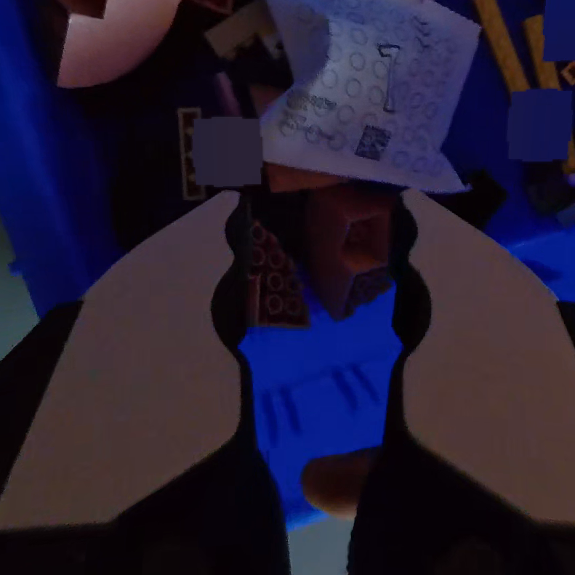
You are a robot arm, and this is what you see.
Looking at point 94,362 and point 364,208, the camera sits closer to point 94,362.
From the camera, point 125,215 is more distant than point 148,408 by 13.1 cm.
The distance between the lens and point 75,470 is 7.1 cm.
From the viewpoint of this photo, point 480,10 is 21.4 cm away.
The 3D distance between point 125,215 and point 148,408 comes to 14.3 cm.
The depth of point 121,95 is 20.3 cm.
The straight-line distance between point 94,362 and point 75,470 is 1.7 cm.
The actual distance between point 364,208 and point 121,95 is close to 9.3 cm.
